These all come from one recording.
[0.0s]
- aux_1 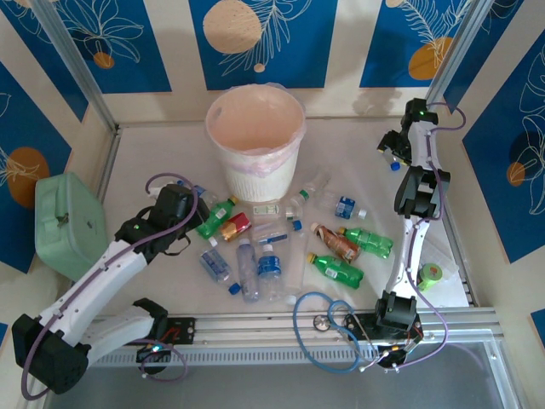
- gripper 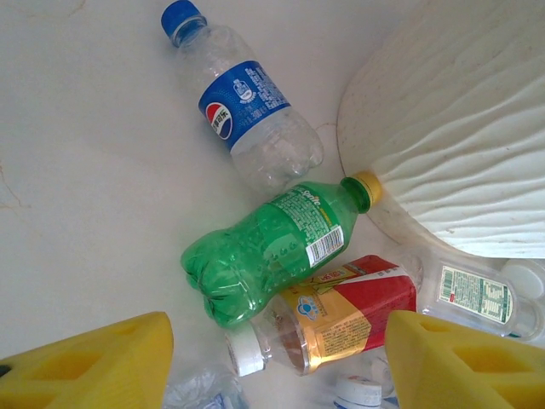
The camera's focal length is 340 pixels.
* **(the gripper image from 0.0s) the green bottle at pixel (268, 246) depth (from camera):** 20.9 centimetres
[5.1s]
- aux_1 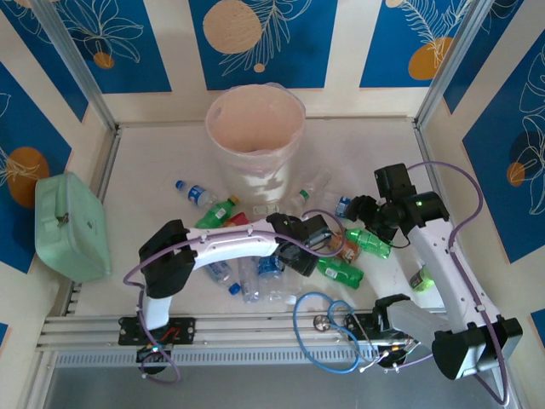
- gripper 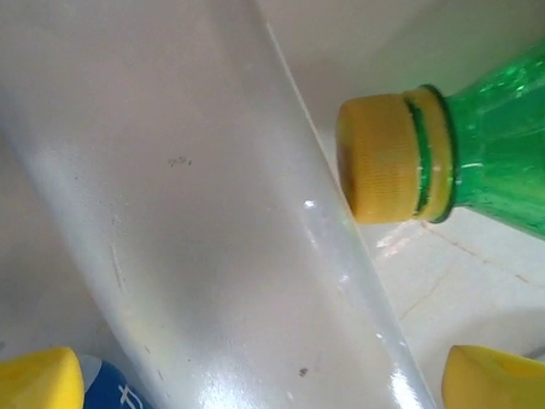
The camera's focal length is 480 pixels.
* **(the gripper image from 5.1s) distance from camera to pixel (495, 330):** 15.9 centimetres
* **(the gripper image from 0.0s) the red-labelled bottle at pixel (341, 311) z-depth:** 21.7 centimetres
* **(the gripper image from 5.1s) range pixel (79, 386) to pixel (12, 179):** 7.4 centimetres
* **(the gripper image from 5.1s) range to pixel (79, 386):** 9.4 centimetres
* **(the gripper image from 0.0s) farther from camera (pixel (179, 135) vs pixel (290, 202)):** Pixel (179, 135)
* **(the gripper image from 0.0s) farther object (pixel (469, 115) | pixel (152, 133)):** Pixel (152, 133)
